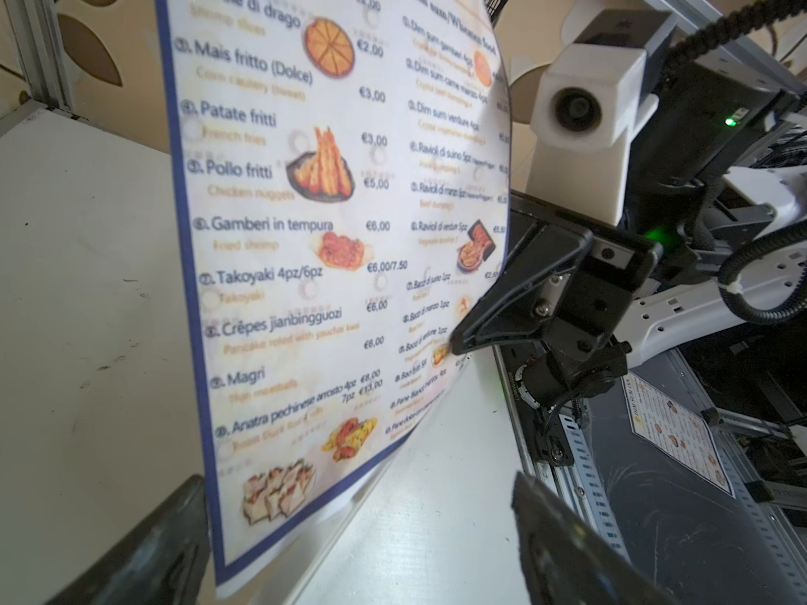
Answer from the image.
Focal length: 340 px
(1) Where do I need to move, side to side and up and down, to be pointing at the Dim Sum Inn menu at (337, 106)? Roughly is fine.
Solution: left: 0 inches, up: 4 inches
(2) Give me the depth of the Dim Sum Inn menu at (337, 106). Roughly is fine.
Solution: 4 inches
